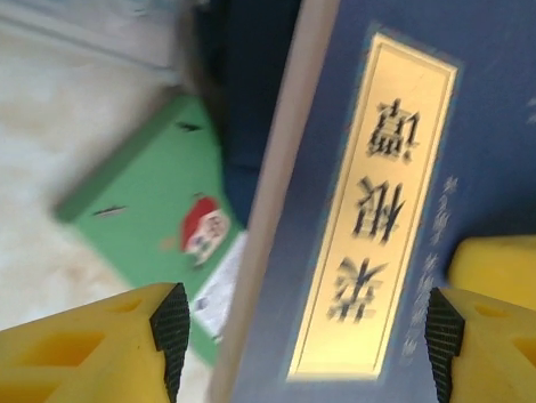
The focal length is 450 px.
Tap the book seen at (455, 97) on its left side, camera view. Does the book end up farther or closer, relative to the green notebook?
farther
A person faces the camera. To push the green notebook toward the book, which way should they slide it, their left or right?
left
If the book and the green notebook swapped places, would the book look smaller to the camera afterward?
yes
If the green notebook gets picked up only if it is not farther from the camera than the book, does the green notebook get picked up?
no
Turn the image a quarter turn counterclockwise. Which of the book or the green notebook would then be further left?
the book
